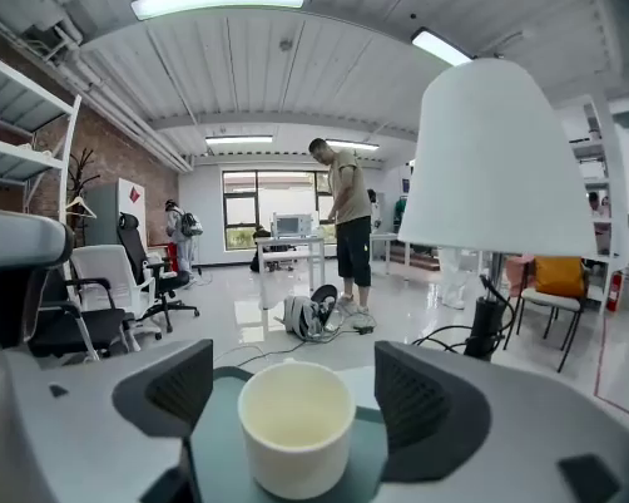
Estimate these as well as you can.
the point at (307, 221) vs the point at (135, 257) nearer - The point at (135, 257)
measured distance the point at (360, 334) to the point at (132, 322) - 6.8 feet
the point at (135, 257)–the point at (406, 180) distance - 21.7 feet
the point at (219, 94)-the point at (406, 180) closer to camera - The point at (219, 94)
